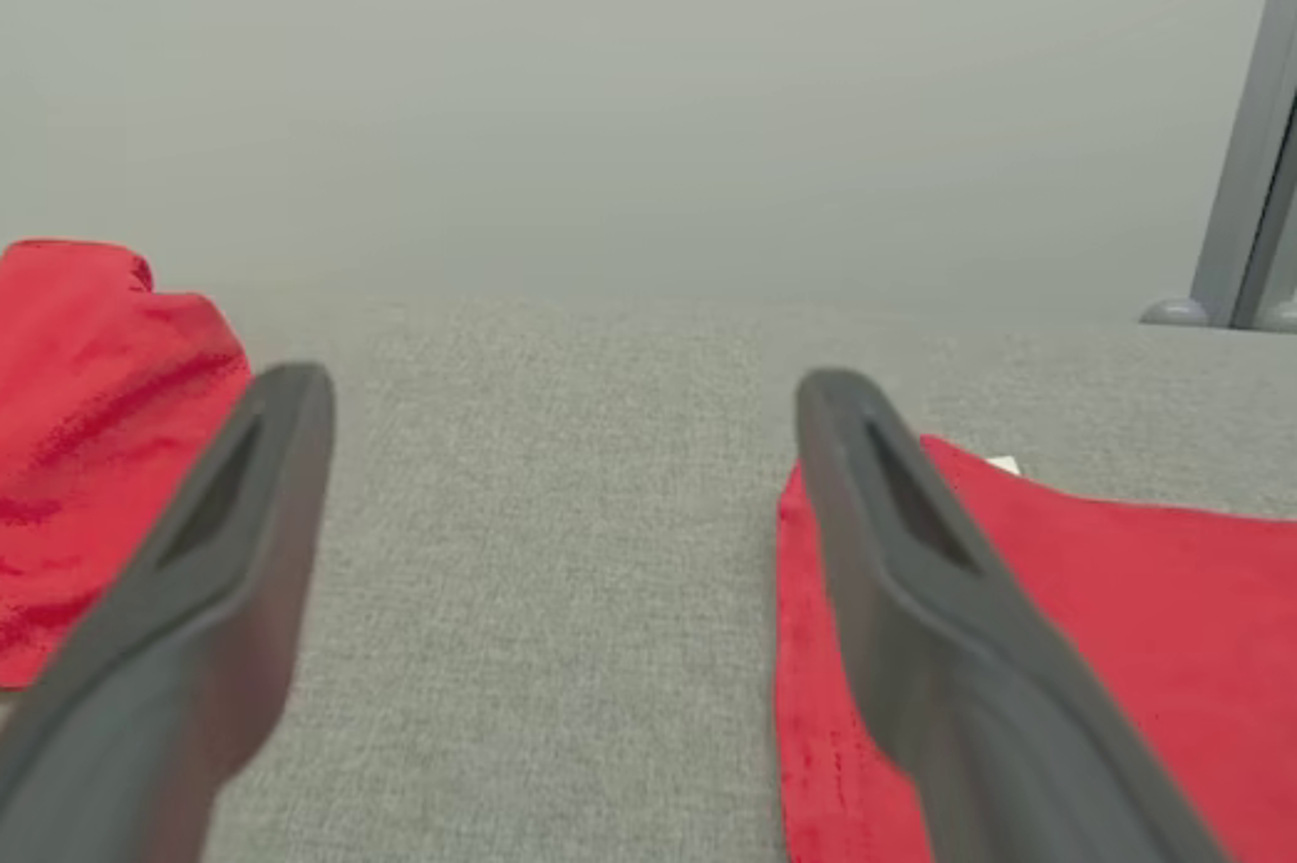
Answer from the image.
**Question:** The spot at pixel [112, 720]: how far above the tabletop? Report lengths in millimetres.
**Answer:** 155 millimeters

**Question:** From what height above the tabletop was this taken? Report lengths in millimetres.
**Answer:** 207 millimeters

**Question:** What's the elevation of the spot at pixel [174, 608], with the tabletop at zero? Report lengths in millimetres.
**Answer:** 155 millimeters

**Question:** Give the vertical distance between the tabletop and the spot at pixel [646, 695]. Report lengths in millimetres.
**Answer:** 0 millimeters

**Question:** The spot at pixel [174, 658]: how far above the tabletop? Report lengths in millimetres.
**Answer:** 155 millimeters

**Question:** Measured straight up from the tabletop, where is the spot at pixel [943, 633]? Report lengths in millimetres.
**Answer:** 154 millimeters

